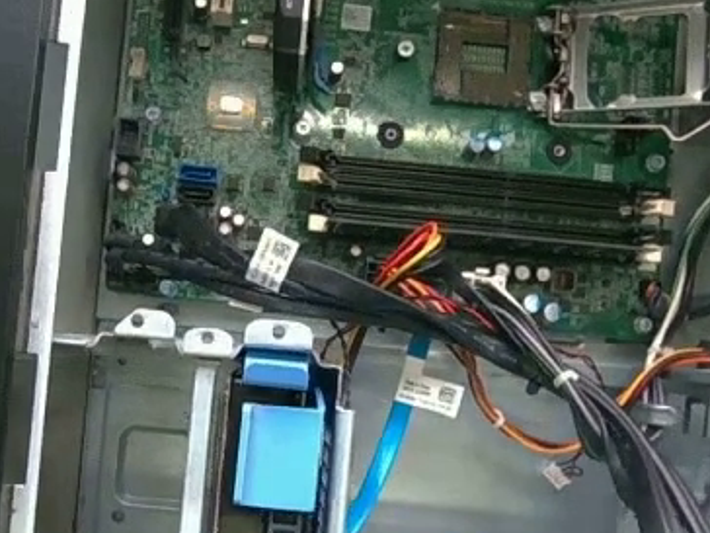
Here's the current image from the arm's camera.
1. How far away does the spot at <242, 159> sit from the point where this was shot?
343mm or so.
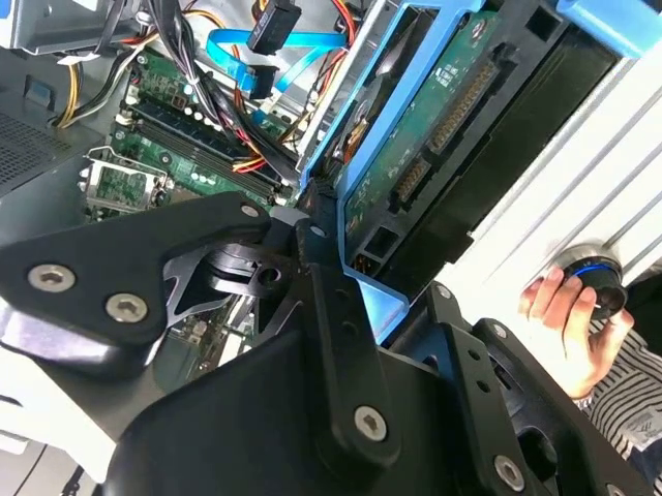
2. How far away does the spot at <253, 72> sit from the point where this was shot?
177mm or so.
